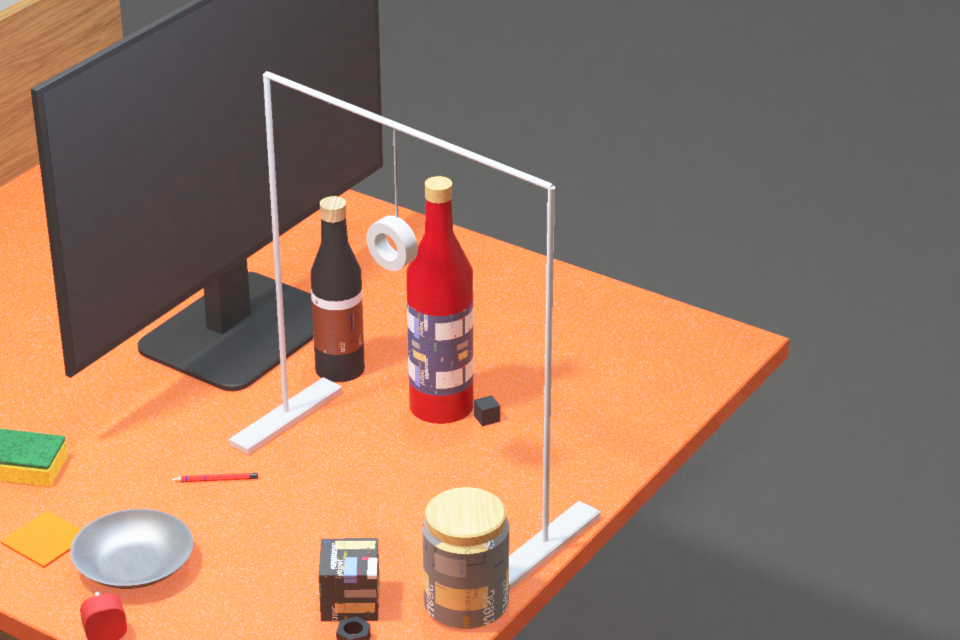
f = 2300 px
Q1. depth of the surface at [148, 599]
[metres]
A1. Its depth is about 2.42m.

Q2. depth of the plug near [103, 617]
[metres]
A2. Its depth is about 2.34m.

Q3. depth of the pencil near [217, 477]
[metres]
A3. Its depth is about 2.59m.

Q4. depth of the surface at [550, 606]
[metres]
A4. Its depth is about 3.58m.

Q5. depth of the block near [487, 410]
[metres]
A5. Its depth is about 2.67m.

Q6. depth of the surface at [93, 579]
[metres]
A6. Its depth is about 2.41m.

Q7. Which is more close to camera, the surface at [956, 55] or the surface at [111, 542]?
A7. I'd say the surface at [111, 542].

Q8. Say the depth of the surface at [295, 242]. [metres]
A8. It's roughly 3.03m from the lens.

